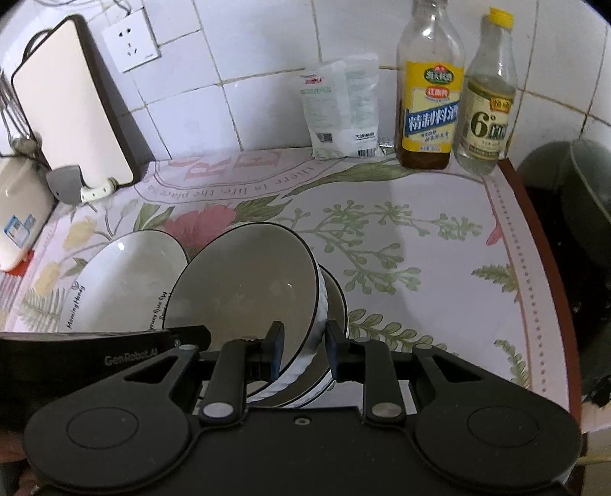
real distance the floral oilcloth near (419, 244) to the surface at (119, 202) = 0.501 meters
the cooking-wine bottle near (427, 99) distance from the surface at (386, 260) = 0.205 meters
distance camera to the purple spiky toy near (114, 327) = no purple spiky toy in view
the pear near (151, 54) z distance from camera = no pear in this image
